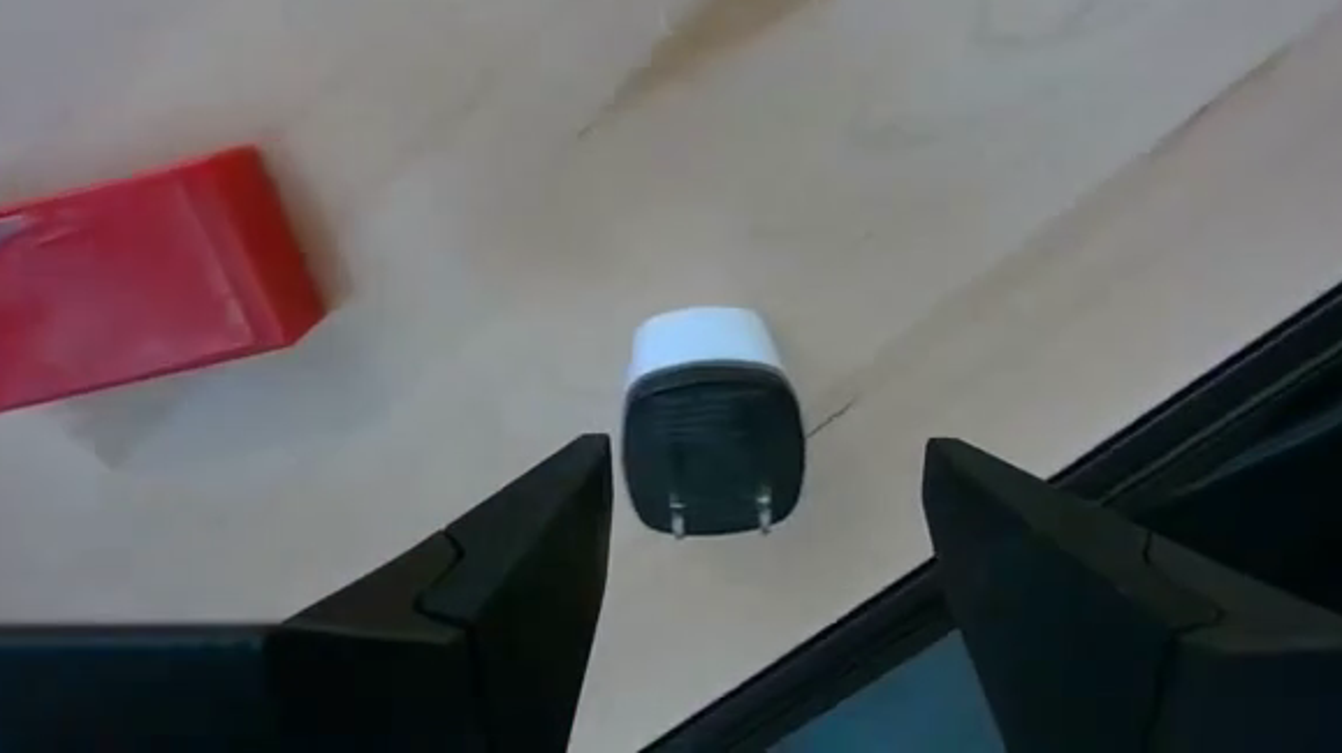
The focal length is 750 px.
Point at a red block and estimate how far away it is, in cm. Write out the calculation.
Location: (121, 279)
Edges: (99, 186), (148, 379)
Size in the image = √((148 − 99)² + (379 − 186)²) = 199 px
True size ≈ 3.3 cm
Depth = focal length × true size ÷ size in the image = 750 × 3.3 ÷ 199 = 12.4 cm
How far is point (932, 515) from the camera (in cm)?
9.7
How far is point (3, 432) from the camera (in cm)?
15.2
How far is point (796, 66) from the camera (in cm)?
13.0
